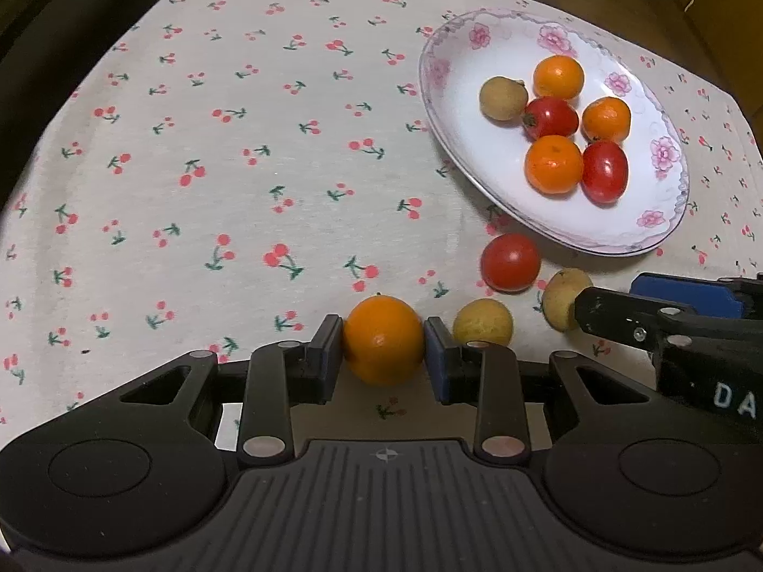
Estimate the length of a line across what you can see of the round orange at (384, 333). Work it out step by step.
Real span: about 3.4 cm
Edge pixels: (384, 295), (384, 386)
Span in pixels = 386 - 295 = 91 px
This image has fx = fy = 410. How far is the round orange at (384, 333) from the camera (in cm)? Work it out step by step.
Distance = focal length * real span / span in pixels = 410 * 3.4 / 91 = 15.3 cm
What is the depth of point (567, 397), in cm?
7.6
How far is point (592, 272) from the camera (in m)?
0.208
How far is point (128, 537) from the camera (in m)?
0.034
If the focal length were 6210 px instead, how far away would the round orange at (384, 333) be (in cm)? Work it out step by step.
Distance = focal length * real span / span in pixels = 6210 * 3.4 / 91 = 232.0 cm
